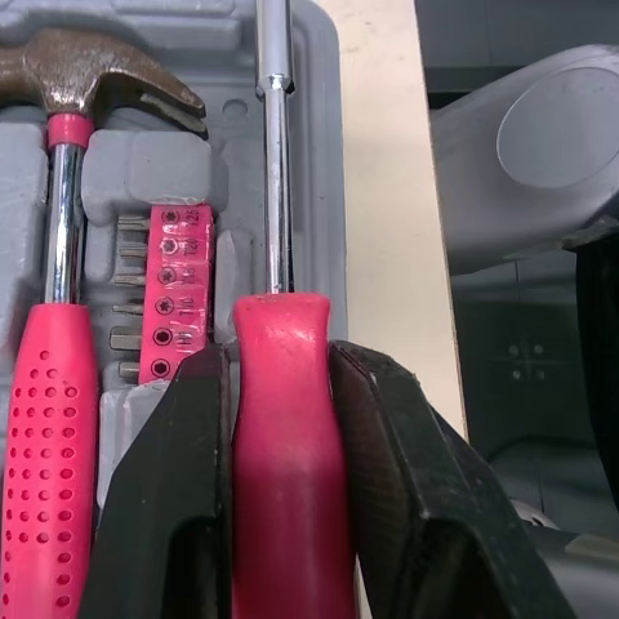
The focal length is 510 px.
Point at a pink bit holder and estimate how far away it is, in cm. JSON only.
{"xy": [173, 292], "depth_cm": 12.8}
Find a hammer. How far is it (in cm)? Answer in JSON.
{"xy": [59, 259], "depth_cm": 13.0}
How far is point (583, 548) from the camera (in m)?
0.242
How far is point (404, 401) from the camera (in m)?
0.071
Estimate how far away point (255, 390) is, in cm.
8.3
